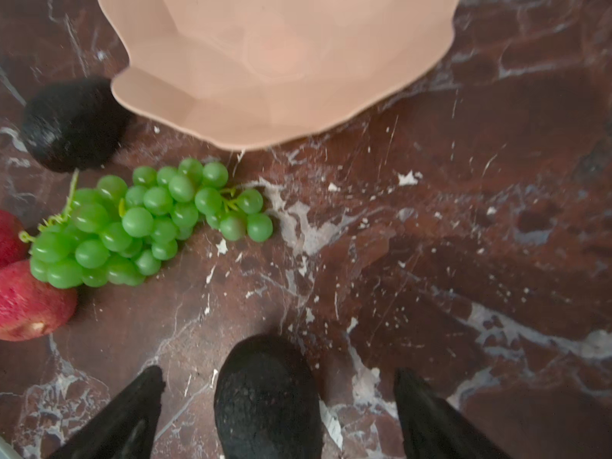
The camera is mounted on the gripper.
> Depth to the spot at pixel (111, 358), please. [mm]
194 millimetres
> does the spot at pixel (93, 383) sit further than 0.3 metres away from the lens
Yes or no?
no
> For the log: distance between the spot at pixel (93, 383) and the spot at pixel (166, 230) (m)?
0.142 metres
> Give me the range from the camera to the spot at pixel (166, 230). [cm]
17.1 centimetres
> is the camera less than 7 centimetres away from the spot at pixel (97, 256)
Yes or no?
no
